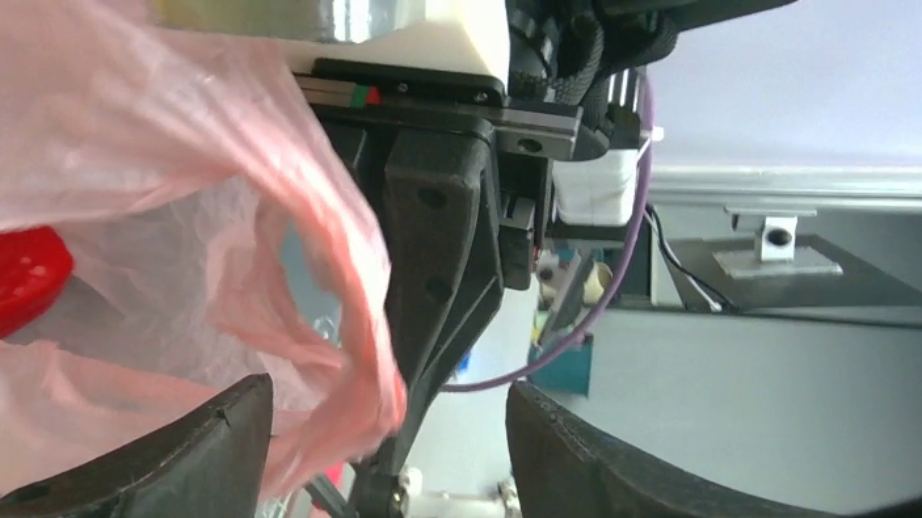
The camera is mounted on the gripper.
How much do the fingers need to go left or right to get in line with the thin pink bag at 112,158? Left: 5.6 cm.
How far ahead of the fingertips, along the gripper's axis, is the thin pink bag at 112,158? 1.7 cm.
